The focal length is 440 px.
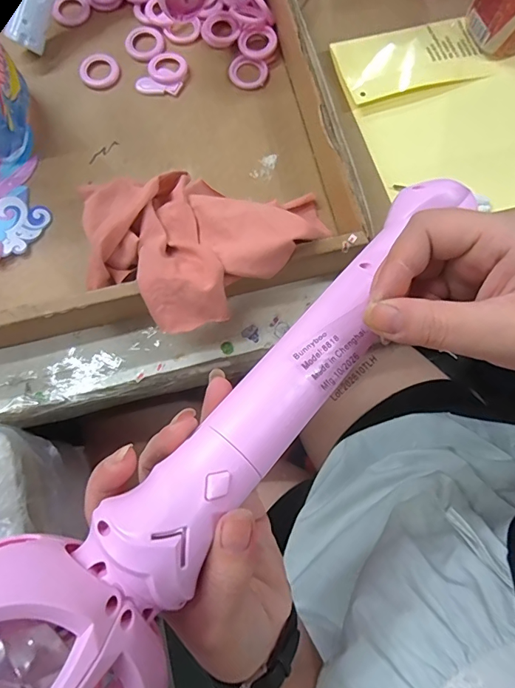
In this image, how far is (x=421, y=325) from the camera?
0.625 feet

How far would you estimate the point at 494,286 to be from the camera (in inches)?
7.47

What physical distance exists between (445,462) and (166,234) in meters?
0.294

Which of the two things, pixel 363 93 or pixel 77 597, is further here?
pixel 363 93

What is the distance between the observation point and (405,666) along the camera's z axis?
8.95 inches

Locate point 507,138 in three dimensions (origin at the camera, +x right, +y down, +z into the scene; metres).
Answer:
(0.242, -0.198, 0.425)

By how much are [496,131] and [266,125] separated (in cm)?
22.3

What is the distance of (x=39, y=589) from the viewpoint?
5.87 inches

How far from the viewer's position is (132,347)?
0.371 metres

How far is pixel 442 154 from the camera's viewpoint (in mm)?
420

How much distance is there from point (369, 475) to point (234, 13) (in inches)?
17.73

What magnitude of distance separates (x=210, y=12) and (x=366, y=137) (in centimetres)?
20.3

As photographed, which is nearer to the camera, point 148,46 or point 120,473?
point 120,473

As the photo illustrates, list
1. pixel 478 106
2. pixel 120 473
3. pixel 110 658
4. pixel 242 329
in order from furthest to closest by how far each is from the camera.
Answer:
pixel 478 106, pixel 242 329, pixel 120 473, pixel 110 658

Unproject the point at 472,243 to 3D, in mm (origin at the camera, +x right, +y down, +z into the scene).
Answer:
(90, -42, 186)

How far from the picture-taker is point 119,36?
431mm

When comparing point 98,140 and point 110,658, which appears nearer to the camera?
point 110,658

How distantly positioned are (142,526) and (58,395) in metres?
0.234

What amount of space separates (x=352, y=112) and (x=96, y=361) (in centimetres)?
33.0

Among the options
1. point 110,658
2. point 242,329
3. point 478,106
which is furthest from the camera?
point 478,106

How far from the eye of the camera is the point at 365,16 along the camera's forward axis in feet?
1.444

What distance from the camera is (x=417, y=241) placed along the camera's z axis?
0.191m

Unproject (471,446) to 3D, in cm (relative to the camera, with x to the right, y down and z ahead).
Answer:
(18.8, 9.0, 39.7)
